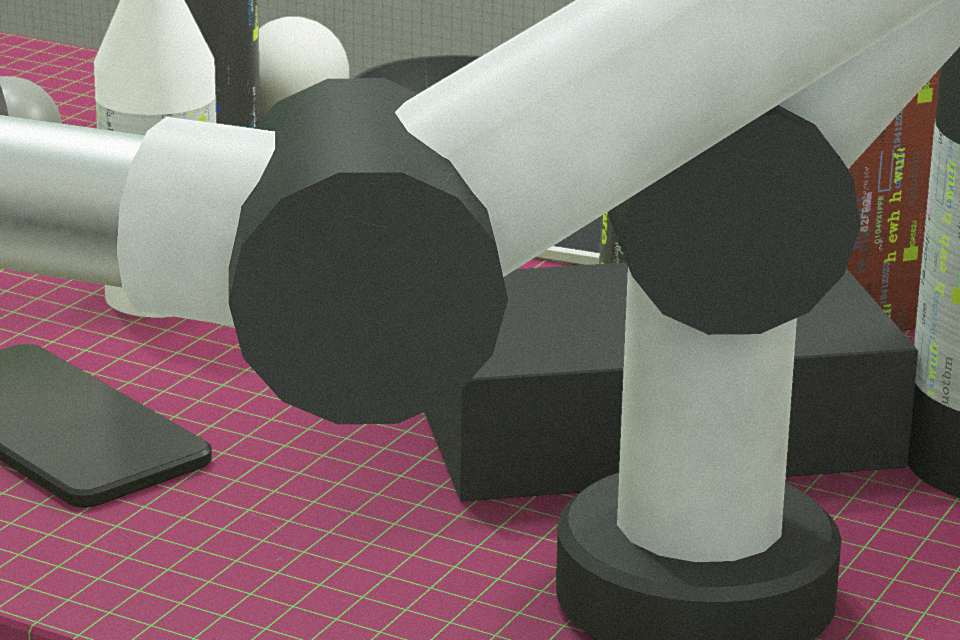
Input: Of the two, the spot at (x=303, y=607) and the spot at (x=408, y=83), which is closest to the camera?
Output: the spot at (x=303, y=607)
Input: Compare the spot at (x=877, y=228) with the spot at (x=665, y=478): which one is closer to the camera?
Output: the spot at (x=665, y=478)
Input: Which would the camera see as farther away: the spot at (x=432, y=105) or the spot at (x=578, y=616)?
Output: the spot at (x=578, y=616)
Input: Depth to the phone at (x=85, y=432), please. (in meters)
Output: approximately 1.088m
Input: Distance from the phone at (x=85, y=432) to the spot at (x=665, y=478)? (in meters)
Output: approximately 0.293m
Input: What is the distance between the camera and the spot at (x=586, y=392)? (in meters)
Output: approximately 1.041m
